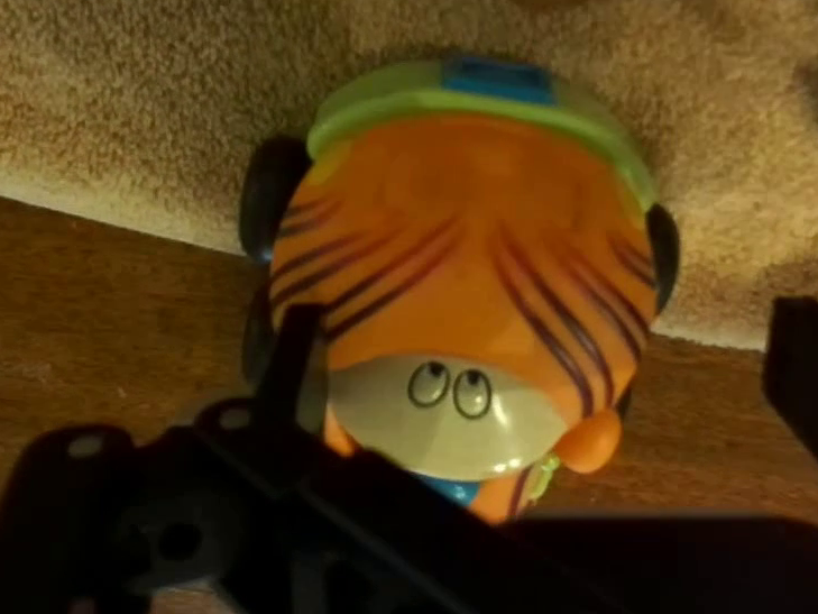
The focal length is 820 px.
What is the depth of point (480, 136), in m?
0.156
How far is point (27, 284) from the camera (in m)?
0.234
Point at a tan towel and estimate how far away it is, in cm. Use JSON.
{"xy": [18, 0], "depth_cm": 17.8}
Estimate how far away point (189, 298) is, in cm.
23.0
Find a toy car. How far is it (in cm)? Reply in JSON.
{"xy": [458, 217], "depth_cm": 14.9}
